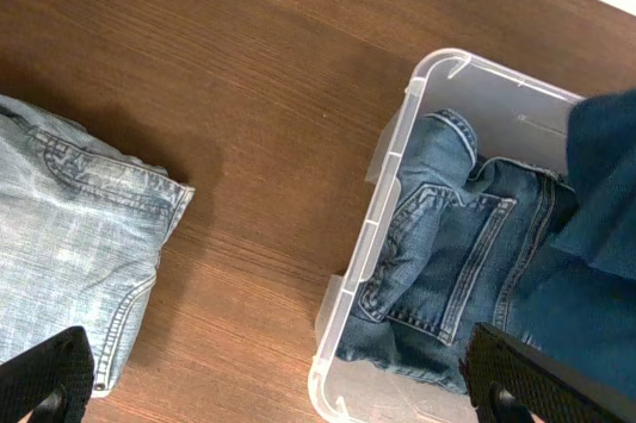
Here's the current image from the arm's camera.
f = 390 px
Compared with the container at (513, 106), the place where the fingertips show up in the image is lower.
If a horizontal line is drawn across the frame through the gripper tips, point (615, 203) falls above it.
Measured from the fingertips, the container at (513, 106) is 12 in away.
